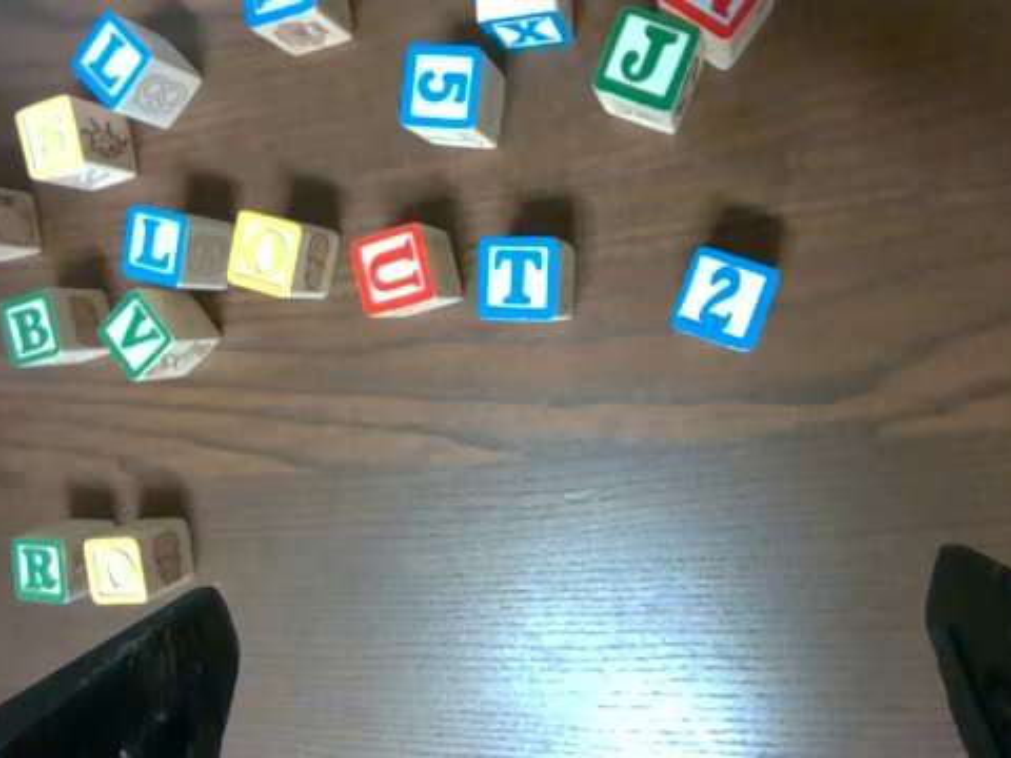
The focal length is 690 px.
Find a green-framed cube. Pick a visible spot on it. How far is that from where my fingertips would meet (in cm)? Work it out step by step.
Where the fingertips would meet: at (556, 627), depth ≈ 9.5 cm
Green-framed cube: at (51, 316), depth ≈ 30.0 cm
Ahead = object depth - fingertip depth = 30.0 - 9.5 = 20.5 cm
Right of the fingertips ≈ -22.4 cm
Down from the fingertips ≈ -6.1 cm
Distance = sqrt(ahead^2 + right^2 + down^2) = sqrt(20.5^2 + (-22.4)^2 + (-6.1)^2) = 31.0 cm
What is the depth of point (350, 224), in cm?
29.7
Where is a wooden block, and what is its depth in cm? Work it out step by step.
Pixel: (74, 135)
Edges: (65, 95), (89, 191)
Size in the image = sqrt((89 - 65)^2 + (191 - 95)^2) = 99 px
True size ≈ 4.3 cm
Depth = focal length * true size / size in the image = 690 * 4.3 / 99 = 30.0 cm
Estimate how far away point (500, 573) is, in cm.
29.5
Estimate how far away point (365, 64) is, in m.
0.290
